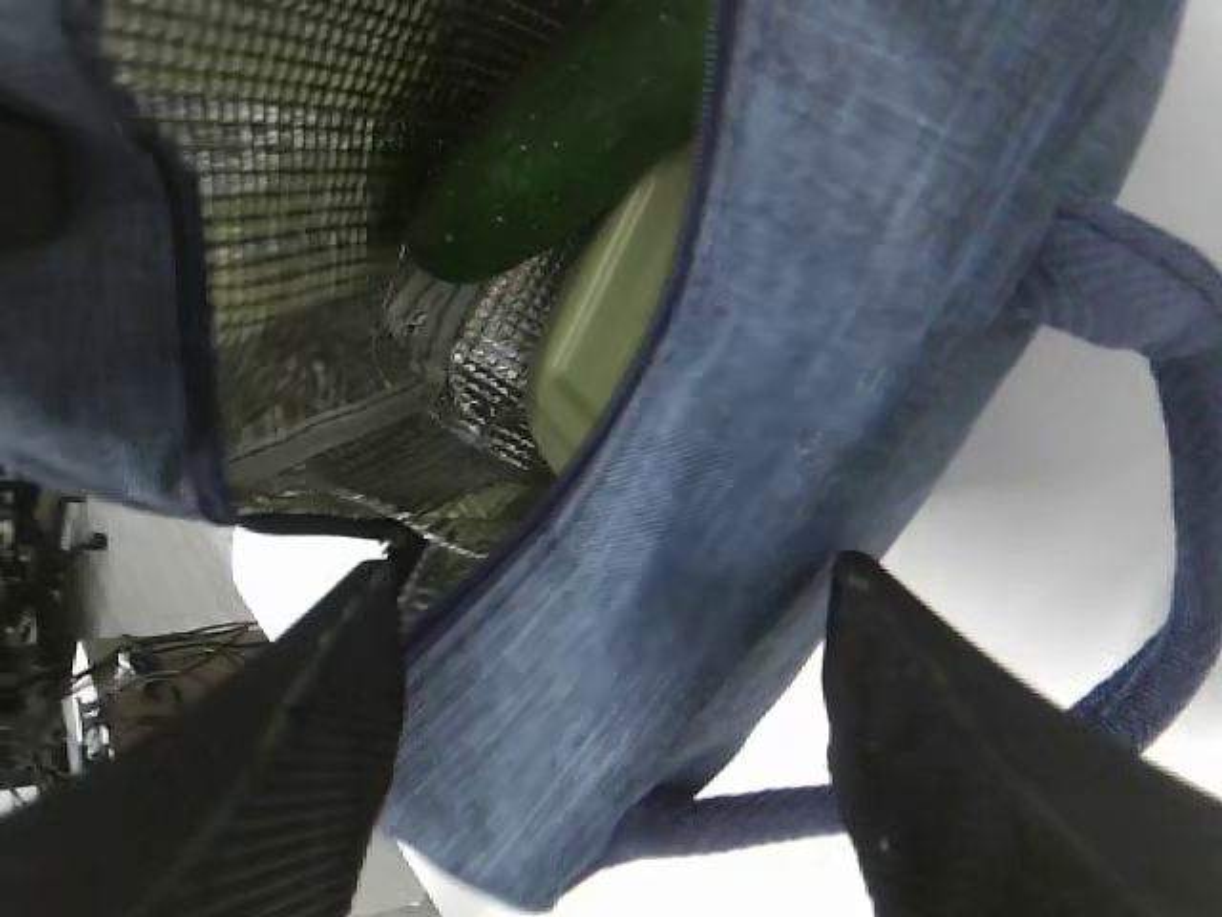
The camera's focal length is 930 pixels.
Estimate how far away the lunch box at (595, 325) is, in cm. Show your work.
Actual size ≈ 9.5 cm
Edges: (537, 444), (686, 145)
Apparent size = √((686 − 537)² + (444 − 145)²) = 334 px
Distance = focal length × actual size ÷ apparent size = 930 × 9.5 ÷ 334 = 26.5 cm
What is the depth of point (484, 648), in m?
0.129
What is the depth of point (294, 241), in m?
0.232
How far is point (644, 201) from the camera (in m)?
0.249
